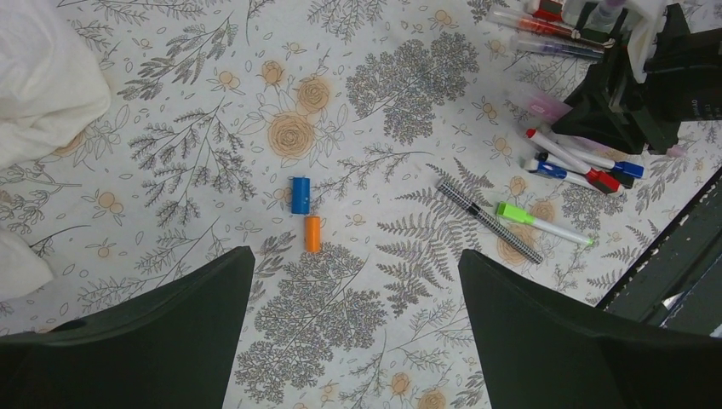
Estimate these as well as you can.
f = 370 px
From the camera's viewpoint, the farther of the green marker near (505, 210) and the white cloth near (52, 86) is the green marker.
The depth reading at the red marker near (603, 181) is 34.7 centimetres.
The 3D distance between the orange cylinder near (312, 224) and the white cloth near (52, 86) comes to 21.3 centimetres.
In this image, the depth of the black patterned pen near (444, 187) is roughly 33.6 centimetres.
